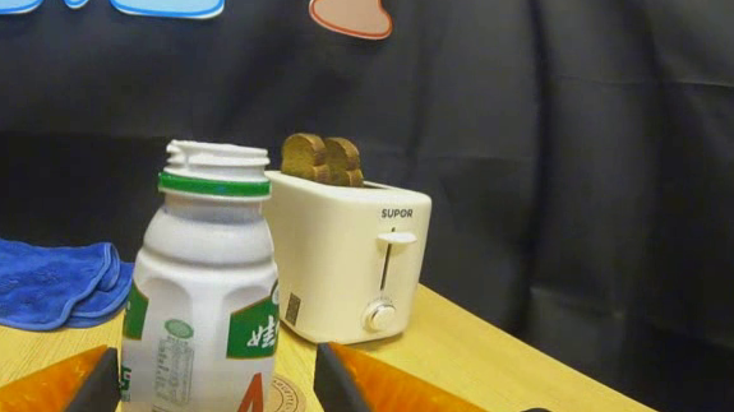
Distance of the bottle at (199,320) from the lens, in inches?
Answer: 4.6 inches
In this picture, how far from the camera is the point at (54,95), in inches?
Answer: 14.0 inches
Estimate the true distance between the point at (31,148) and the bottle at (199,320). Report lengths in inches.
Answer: 17.1 inches
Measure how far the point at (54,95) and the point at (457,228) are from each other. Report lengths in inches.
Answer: 25.0 inches
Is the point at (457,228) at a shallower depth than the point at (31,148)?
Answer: No
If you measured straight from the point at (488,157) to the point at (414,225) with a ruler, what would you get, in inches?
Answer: 14.0 inches
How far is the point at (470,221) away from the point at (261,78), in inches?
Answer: 16.6 inches
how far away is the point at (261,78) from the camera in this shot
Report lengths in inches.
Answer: 19.4 inches
